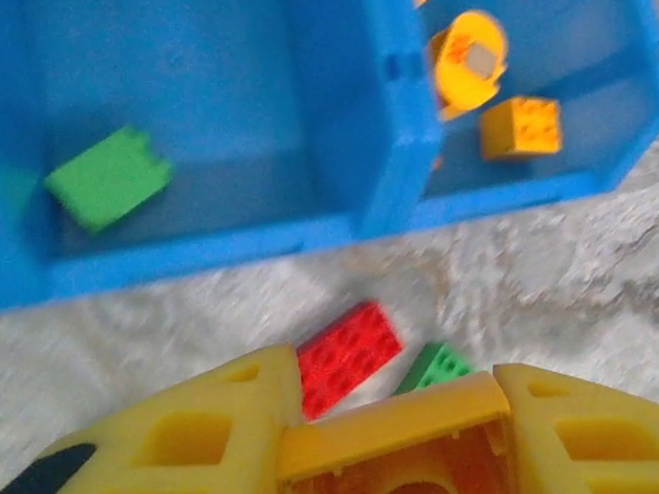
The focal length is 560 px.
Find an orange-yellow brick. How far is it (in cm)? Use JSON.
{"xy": [519, 128], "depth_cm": 33.1}
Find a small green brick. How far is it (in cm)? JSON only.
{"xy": [111, 178], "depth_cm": 24.4}
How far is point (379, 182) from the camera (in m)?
0.23
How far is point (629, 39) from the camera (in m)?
0.29
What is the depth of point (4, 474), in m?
0.24
